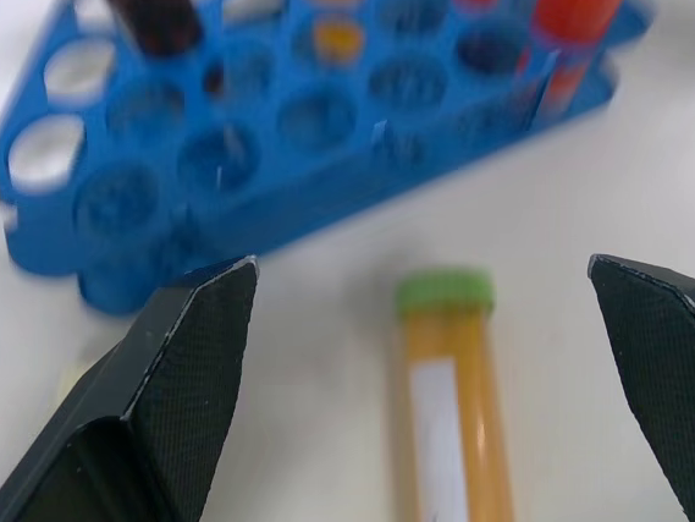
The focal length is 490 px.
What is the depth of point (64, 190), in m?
0.16
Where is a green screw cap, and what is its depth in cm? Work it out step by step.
Pixel: (445, 291)
Opposite edges: (396, 293), (494, 288)
Apparent size = sqrt((494 - 396)**2 + (293 - 288)**2) = 98 px
Physical size ~ 3.1 cm
Depth = focal length * physical size / apparent size = 490 * 3.1 / 98 = 15.5 cm
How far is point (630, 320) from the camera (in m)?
0.09
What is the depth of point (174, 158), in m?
0.16
